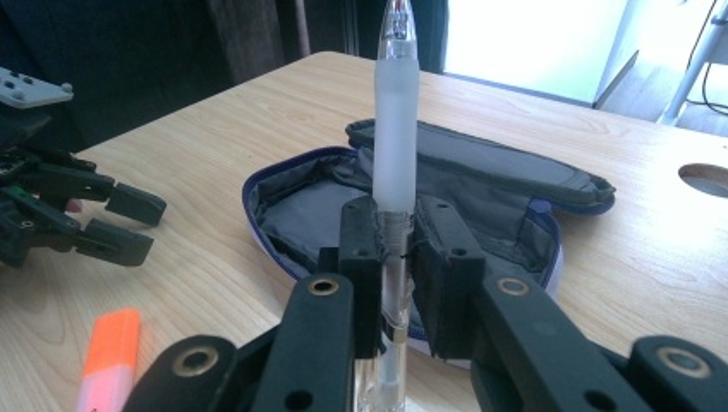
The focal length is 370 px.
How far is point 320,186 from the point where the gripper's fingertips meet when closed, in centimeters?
22.0

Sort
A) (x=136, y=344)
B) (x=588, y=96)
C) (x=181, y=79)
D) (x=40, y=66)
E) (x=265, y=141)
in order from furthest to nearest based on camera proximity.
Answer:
(x=588, y=96) > (x=181, y=79) > (x=40, y=66) > (x=265, y=141) > (x=136, y=344)

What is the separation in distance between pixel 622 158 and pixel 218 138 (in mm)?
418

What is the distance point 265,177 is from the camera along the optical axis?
289 millimetres

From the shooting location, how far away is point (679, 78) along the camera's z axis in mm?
1915

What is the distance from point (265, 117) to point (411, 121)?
404 mm

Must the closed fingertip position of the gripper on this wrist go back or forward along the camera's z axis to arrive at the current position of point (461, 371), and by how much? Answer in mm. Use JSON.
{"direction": "forward", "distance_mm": 92}

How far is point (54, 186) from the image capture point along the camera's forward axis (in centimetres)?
27.0

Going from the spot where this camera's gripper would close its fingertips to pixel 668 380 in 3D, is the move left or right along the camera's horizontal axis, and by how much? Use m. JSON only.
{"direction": "right", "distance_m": 0.032}

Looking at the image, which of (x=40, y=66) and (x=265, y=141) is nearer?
(x=265, y=141)

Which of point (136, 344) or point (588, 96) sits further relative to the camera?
point (588, 96)

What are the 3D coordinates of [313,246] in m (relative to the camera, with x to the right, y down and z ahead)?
(-0.036, 0.029, 0.268)

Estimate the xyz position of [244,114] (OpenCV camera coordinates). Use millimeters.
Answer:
(-151, -116, 475)

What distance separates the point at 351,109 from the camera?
1.515 ft

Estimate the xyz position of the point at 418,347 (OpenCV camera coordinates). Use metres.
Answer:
(0.028, 0.073, 0.192)

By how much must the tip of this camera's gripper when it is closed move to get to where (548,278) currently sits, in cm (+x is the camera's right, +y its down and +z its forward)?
(8.9, 3.2, 8.4)

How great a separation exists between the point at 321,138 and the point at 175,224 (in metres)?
0.174

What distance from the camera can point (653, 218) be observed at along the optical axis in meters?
0.283

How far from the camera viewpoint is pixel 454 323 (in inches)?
3.02

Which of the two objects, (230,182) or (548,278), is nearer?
(548,278)

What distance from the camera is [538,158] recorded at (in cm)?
31.1

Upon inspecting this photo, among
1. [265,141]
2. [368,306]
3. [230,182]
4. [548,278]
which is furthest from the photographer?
[265,141]

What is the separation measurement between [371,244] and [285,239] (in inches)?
7.68

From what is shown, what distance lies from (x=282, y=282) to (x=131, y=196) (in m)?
0.145

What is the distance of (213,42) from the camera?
1.188m

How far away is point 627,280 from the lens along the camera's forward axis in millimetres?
241

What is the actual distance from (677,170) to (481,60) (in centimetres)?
171.5
